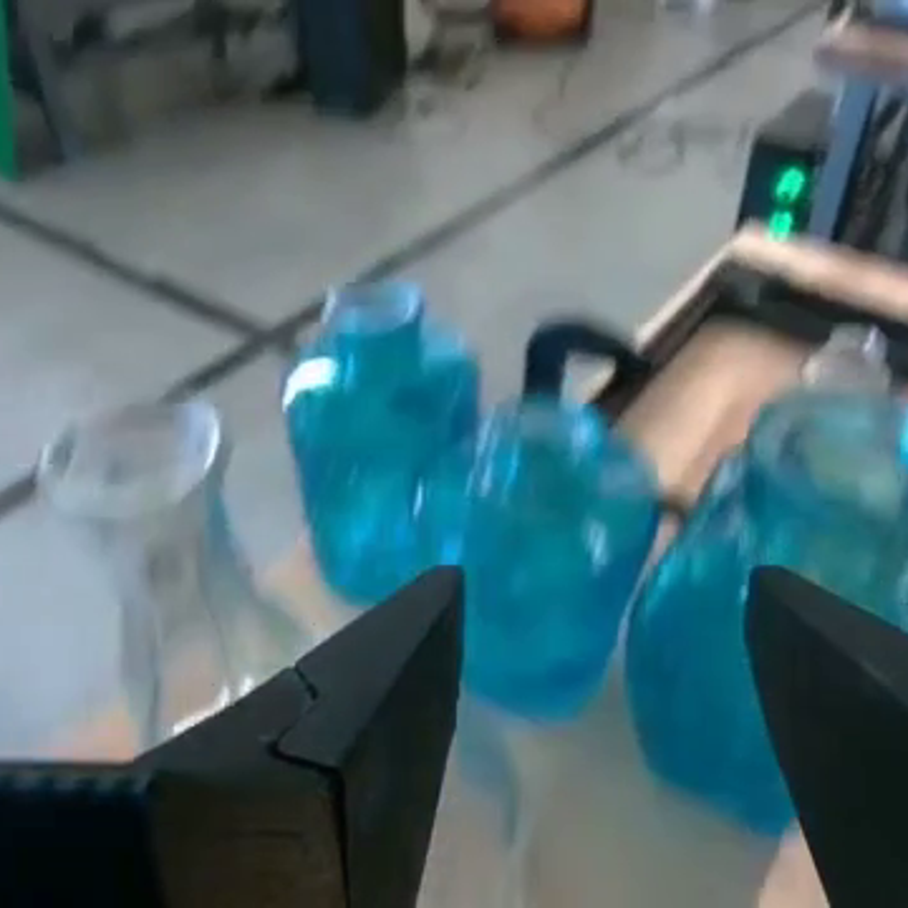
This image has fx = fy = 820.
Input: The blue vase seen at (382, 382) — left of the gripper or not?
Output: yes
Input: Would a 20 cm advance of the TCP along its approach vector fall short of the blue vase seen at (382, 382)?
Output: no
